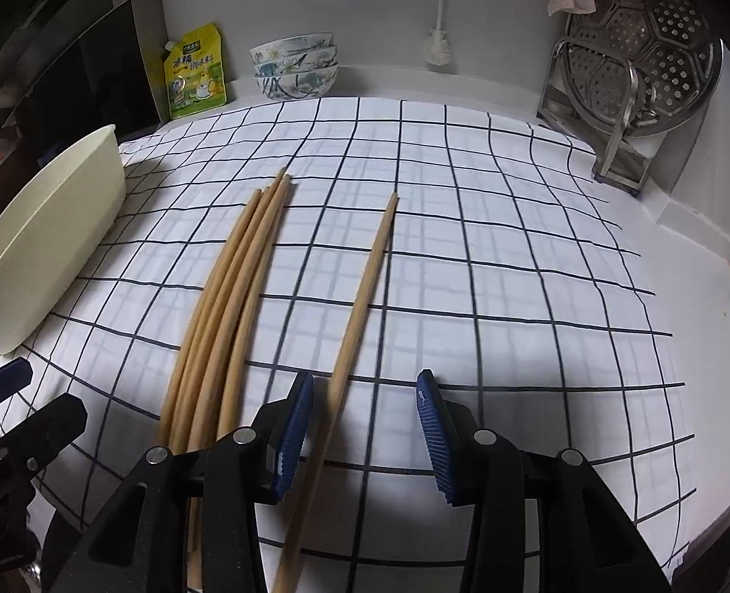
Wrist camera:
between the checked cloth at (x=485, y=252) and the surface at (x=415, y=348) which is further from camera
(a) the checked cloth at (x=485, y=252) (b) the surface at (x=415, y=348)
a
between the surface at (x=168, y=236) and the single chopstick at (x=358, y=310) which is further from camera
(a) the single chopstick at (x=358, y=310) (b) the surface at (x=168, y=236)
b
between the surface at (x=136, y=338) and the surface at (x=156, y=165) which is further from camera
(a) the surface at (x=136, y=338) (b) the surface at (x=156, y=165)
b
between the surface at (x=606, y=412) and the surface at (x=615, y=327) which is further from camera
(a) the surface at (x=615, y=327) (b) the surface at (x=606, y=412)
a
